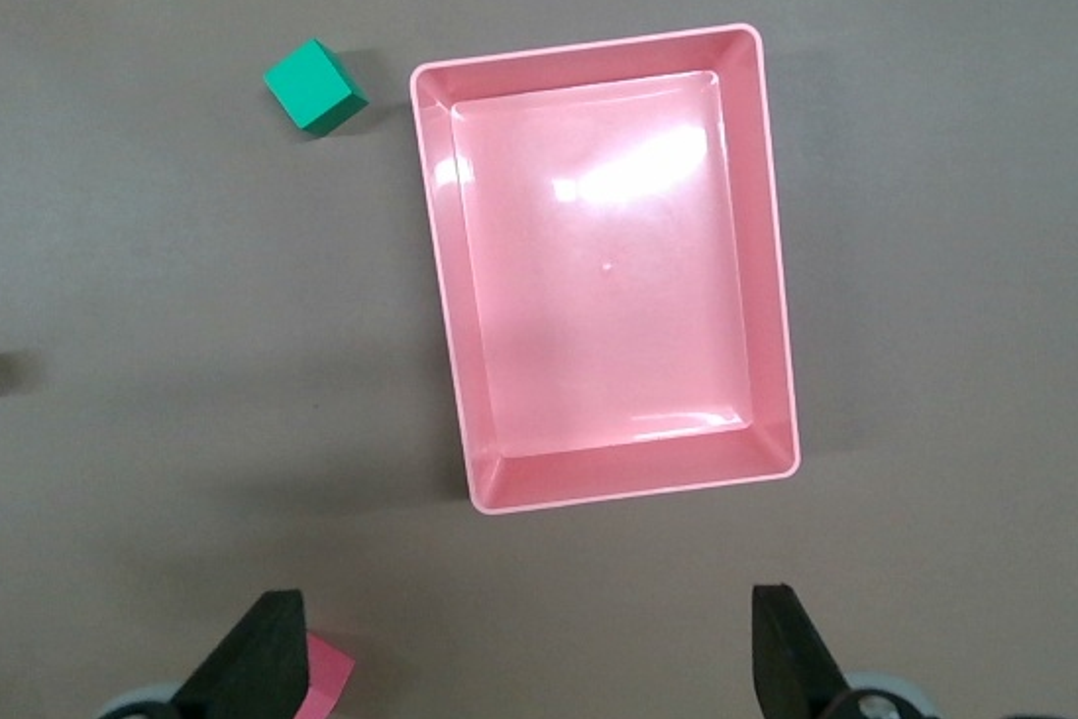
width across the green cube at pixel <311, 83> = 5.1 centimetres.
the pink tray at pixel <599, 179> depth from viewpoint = 61.7 centimetres.
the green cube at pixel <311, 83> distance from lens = 55.9 centimetres.
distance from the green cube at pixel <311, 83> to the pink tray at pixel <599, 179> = 23.1 centimetres.
